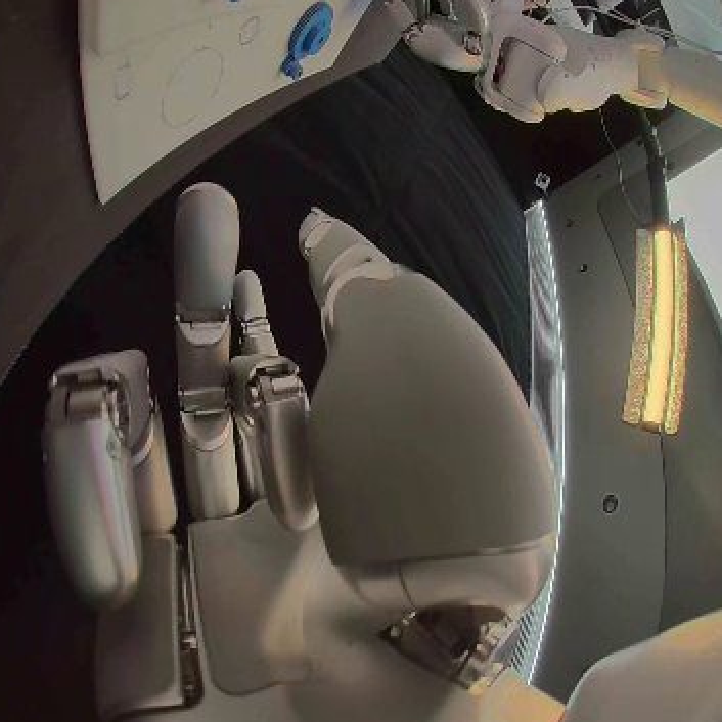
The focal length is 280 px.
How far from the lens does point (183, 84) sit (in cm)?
14.5

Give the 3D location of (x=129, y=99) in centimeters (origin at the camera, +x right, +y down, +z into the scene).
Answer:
(-15.5, -14.2, 10.9)

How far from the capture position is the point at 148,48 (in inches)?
3.66

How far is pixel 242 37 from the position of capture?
16.0 centimetres

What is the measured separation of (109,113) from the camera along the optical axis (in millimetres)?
101

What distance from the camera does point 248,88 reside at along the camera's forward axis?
0.226 metres

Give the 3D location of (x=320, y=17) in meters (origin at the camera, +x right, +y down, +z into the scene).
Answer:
(-0.035, -0.303, 0.207)

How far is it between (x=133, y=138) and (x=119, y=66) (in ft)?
0.202

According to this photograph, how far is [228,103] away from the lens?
216mm

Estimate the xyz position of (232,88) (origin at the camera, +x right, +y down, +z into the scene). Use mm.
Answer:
(-127, -221, 204)

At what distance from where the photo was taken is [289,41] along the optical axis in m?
0.215

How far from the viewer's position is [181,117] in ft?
0.561

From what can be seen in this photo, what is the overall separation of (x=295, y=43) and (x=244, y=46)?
76 millimetres

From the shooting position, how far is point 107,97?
9.1cm
